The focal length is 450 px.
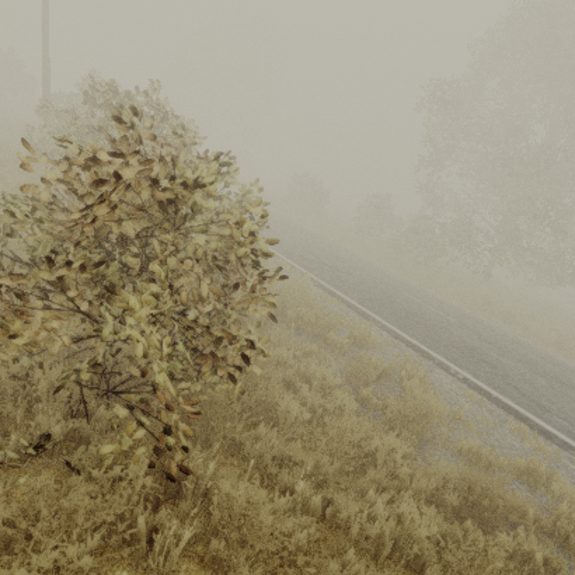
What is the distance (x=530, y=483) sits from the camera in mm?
6002

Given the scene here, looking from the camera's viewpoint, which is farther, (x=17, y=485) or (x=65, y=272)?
(x=17, y=485)

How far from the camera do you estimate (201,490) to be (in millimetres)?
4123

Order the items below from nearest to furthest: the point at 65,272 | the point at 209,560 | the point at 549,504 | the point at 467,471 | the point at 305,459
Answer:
the point at 65,272 < the point at 209,560 < the point at 305,459 < the point at 467,471 < the point at 549,504

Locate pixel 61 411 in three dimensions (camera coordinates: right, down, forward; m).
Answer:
(-2.14, 1.18, 4.50)

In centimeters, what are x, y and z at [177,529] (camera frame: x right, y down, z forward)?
(-80, 180, 349)

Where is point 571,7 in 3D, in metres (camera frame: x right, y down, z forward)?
(13.96, -13.70, 20.55)

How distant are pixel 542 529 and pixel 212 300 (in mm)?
4534

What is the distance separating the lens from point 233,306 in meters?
4.89

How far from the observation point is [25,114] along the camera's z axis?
28.3 m

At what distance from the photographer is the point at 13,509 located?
118 inches

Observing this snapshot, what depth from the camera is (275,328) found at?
8649 mm

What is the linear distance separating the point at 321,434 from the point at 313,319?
321 cm

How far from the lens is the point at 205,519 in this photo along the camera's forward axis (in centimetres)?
387

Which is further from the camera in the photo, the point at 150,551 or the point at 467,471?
the point at 467,471

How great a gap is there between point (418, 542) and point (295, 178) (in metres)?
30.6

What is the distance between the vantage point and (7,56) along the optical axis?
3016cm

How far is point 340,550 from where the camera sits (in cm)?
419

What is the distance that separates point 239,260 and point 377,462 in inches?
113

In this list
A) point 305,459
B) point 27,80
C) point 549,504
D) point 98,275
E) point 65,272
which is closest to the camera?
point 65,272

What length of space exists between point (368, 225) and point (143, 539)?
1084 inches

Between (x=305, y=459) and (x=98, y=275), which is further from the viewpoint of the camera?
(x=305, y=459)
